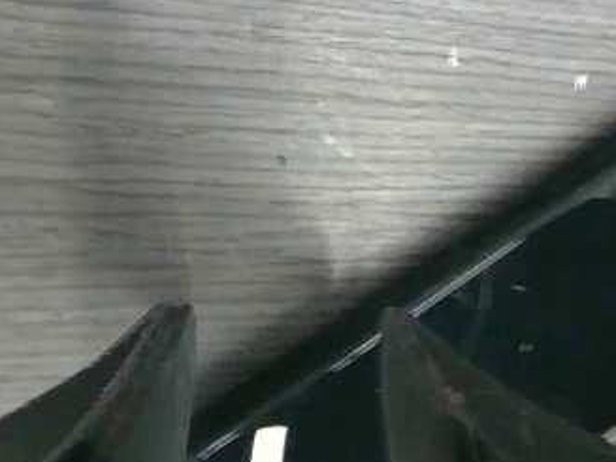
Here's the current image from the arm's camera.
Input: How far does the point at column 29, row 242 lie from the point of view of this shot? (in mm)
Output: 140 mm
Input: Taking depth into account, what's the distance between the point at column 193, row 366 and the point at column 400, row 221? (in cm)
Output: 5.5 cm
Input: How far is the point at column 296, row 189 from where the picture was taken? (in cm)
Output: 15.5 cm
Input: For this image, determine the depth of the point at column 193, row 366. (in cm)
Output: 15.6 cm
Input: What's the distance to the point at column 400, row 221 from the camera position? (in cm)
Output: 16.6 cm
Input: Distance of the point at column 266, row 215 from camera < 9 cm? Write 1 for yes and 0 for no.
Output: 0
